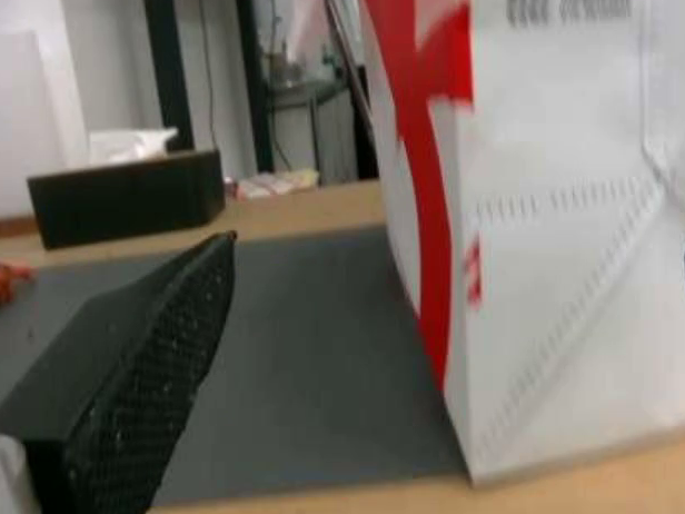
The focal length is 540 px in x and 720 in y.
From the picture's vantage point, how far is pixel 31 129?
0.91 metres

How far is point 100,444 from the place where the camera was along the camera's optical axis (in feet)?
0.26

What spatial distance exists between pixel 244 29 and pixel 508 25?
1393mm

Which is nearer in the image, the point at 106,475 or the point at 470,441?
the point at 106,475

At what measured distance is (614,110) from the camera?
0.22 meters

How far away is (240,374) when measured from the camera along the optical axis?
384mm

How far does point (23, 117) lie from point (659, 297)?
37.33 inches

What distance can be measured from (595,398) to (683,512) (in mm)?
50

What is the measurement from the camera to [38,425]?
75 mm

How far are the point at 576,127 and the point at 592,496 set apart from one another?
0.13 meters

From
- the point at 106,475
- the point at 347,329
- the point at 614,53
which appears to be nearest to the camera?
the point at 106,475

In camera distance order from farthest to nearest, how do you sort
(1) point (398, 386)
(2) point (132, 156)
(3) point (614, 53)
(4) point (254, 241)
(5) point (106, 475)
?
1. (2) point (132, 156)
2. (4) point (254, 241)
3. (1) point (398, 386)
4. (3) point (614, 53)
5. (5) point (106, 475)

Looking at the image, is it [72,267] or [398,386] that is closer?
[398,386]

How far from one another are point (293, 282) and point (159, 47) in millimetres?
658

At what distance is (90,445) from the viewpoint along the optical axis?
76 millimetres

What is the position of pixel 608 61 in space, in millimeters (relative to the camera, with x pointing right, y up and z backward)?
(115, 63, -218)

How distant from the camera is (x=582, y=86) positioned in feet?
0.72

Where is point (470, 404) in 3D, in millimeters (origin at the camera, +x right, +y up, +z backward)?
(59, -50, -242)

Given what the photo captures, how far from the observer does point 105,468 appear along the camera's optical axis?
7.9 cm

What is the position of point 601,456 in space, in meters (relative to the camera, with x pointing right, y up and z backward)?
(0.127, -0.074, -0.254)

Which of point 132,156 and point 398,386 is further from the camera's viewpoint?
point 132,156

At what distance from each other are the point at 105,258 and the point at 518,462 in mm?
601

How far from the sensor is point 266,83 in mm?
1663
